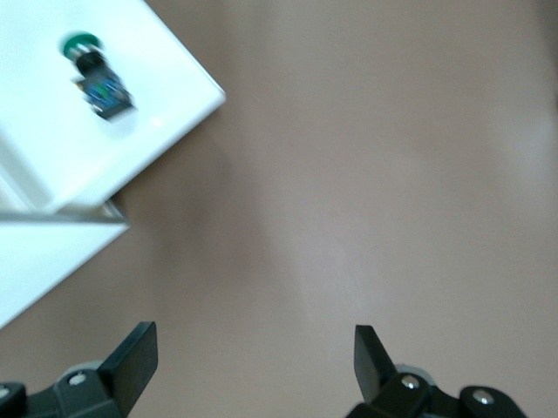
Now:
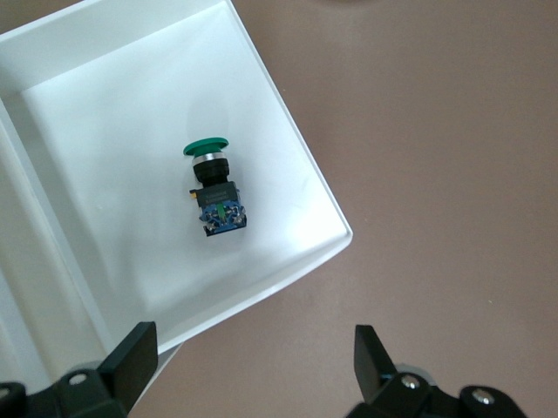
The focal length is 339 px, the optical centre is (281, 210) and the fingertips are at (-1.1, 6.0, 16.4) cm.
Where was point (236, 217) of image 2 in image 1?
[116, 92]
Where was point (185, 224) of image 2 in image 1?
[76, 109]
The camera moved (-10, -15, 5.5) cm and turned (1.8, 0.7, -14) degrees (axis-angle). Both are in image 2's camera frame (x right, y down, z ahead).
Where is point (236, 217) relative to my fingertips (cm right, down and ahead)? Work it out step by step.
In image 1: (116, 92)
Lens distortion: small
Corrected for the turn = (116, 92) rotated by (-1.8, -0.7, 14) degrees = (145, 67)
Shift in y = 67 − 217 = -150 px
Pixels from centre = 67 − 210 = -143 px
Depth = (focal length × move down − pixels from centre × move ahead) ÷ shift = (339 × (-15) − (-143) × 5.5) ÷ (-150) = (-5085 − (-786.5)) ÷ (-150) = -4298.5 ÷ (-150) = 28.7 cm
Right of the camera = (x − centre x) × depth ÷ focal length = (236 − 281) × 28.7 ÷ 339 = -3.8 cm
Down from the camera = (y − centre y) × depth ÷ focal length = (217 − 210) × 28.7 ÷ 339 = 0.6 cm
From the fingertips = (right, down, depth) − fingertips = (-3.8, 0.6, 28.7) − (-1.1, 6.0, 16.4) = (-2.7, -5.4, 12.3) cm
Is that point where the fingertips would close? no
